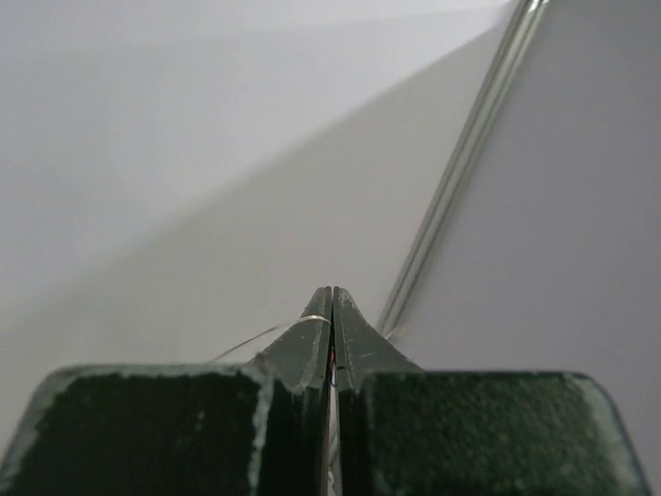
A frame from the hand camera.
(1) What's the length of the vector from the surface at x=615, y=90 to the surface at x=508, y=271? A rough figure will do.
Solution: Approx. 283 mm.
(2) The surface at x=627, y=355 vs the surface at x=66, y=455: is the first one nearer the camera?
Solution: No.
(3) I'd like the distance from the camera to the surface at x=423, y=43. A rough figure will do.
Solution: Approx. 625 mm.
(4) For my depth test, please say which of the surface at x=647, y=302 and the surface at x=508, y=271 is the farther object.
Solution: The surface at x=508, y=271.
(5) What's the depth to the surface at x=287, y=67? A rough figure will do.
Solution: Approx. 556 mm.
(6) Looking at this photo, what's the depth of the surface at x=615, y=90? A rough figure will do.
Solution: Approx. 538 mm.
